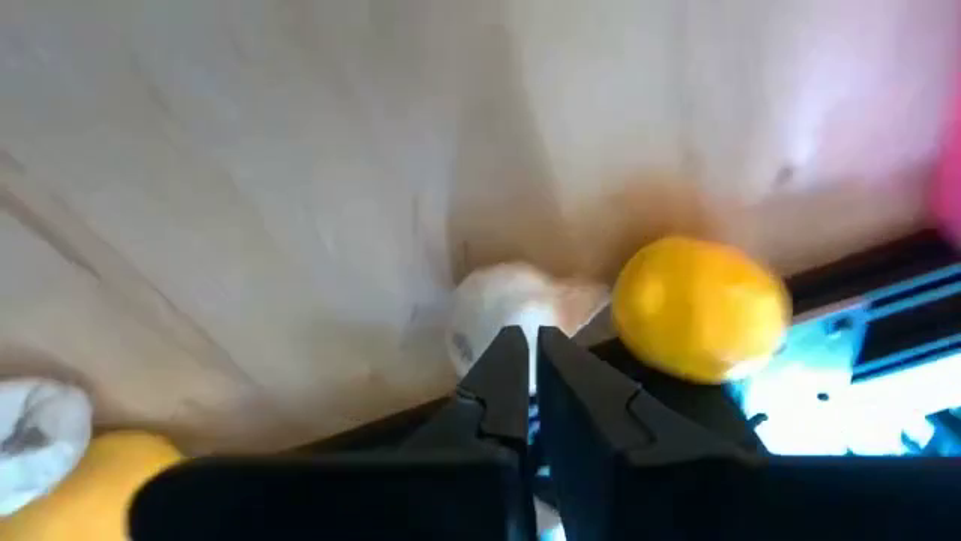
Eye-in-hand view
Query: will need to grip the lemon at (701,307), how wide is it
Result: Around 6.0 centimetres.
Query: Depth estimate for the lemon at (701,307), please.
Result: Around 15.6 centimetres.
